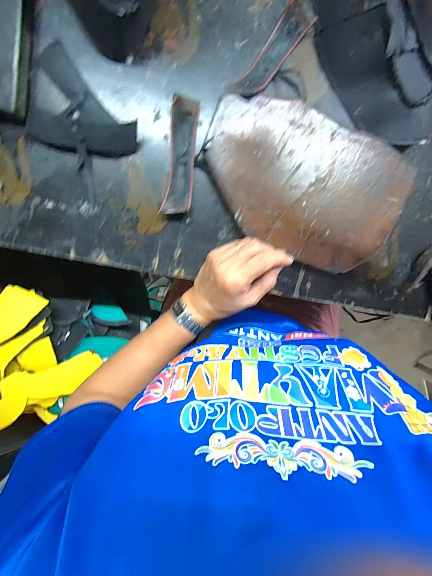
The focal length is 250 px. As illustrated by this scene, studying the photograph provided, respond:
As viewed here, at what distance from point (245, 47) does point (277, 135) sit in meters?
0.11

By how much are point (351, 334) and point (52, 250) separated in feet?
4.11

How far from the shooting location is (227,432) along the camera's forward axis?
0.18 meters

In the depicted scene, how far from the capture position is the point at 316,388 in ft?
0.73

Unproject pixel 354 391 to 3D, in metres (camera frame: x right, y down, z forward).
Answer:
(0.122, 0.092, 0.221)

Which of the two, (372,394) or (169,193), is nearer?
(372,394)

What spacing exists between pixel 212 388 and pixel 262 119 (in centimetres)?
30.6

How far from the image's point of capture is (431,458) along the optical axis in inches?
6.68

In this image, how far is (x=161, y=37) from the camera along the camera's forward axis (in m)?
0.29

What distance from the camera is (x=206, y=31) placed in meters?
0.29

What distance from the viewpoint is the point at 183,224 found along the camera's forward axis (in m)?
0.33

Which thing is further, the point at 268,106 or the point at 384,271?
the point at 384,271

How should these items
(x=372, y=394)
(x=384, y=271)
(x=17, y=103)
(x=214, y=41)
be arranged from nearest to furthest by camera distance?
(x=372, y=394) → (x=17, y=103) → (x=214, y=41) → (x=384, y=271)

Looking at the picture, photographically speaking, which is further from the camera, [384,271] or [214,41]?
[384,271]

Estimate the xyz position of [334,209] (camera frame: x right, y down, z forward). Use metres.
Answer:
(0.156, -0.103, 0.329)

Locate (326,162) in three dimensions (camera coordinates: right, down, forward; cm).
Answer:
(13.9, -15.8, 31.6)

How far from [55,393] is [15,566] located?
44.2 centimetres

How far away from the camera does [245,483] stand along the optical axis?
15.7cm

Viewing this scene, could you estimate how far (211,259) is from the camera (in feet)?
0.98

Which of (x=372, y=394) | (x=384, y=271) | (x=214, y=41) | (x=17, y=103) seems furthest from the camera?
(x=384, y=271)

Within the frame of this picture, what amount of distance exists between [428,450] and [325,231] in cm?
24.5

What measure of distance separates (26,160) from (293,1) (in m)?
0.35

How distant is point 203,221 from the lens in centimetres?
33.2
